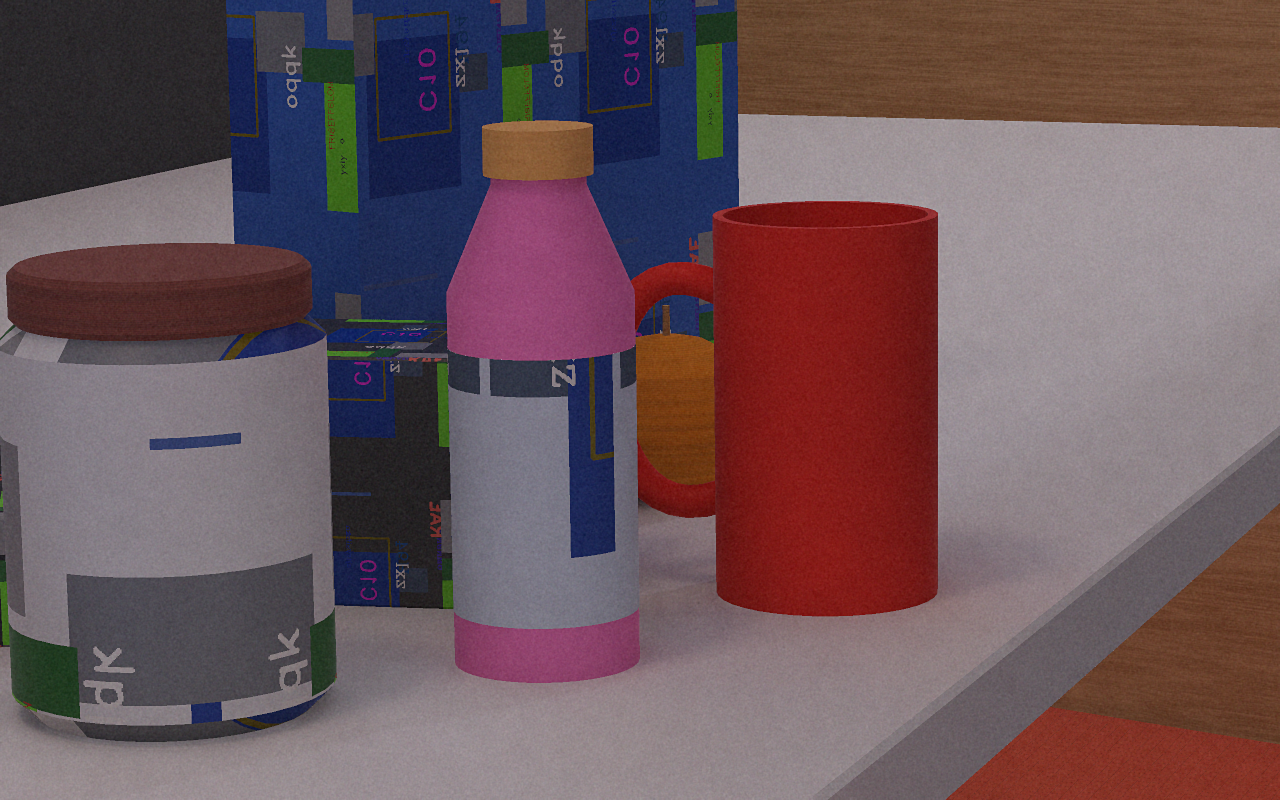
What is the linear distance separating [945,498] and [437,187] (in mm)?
203

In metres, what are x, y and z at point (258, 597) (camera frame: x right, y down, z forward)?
(-0.097, 0.050, 0.882)

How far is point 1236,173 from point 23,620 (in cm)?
133.3

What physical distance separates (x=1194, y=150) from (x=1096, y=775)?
5.587 feet

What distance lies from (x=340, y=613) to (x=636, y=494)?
117 millimetres

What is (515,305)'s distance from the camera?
3.020 ft

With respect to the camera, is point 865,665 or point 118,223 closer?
point 865,665

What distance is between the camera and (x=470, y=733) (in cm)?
88.9

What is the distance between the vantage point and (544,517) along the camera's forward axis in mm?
930

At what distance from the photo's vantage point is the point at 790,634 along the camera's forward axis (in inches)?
38.87

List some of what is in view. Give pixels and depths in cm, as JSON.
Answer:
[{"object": "bottle", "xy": [542, 421], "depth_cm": 92.5}, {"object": "mug", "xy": [817, 405], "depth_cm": 99.7}]

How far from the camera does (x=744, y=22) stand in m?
4.225

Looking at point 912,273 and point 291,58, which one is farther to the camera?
point 291,58

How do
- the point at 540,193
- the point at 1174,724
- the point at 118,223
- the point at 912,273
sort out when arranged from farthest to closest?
1. the point at 1174,724
2. the point at 118,223
3. the point at 912,273
4. the point at 540,193

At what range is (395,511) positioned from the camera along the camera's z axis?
1020mm

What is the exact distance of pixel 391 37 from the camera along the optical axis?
1097mm

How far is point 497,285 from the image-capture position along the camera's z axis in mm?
924

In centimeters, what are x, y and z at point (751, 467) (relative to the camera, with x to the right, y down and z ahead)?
(3.2, 2.0, 101.0)
